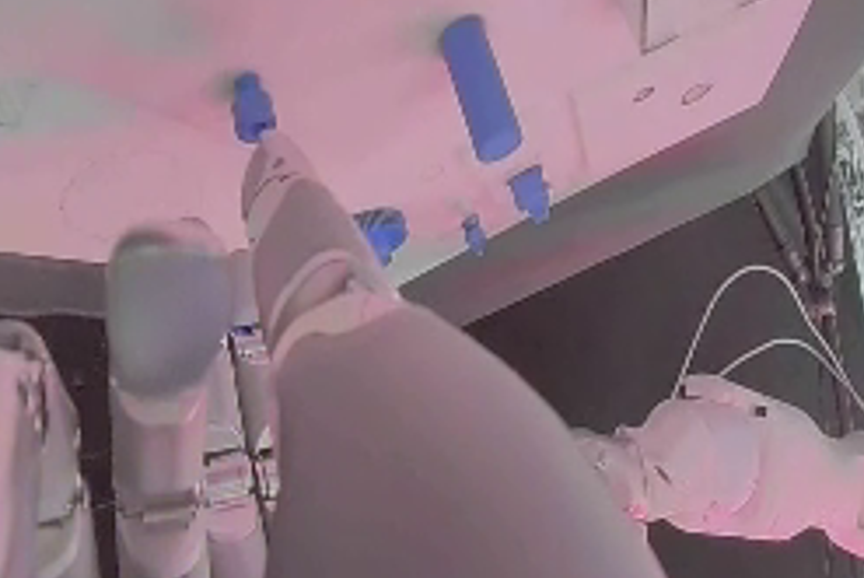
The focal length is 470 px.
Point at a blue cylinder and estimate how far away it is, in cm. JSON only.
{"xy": [466, 50], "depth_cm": 14.1}
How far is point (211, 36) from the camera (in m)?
0.120
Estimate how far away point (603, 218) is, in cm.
48.7
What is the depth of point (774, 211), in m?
0.602
